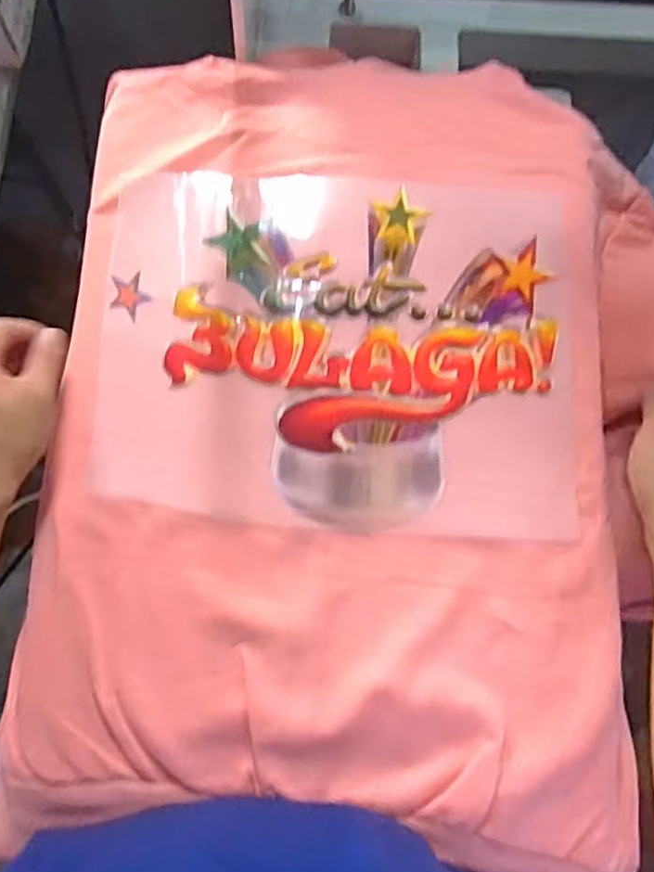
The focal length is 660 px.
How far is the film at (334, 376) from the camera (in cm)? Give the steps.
Edges: (99, 353), (572, 353)
Actual size: about 35.9 cm
Size in the image = 572 - 99 = 473 px
Depth = focal length * actual size / size in the image = 660 * 35.9 / 473 = 50.1 cm
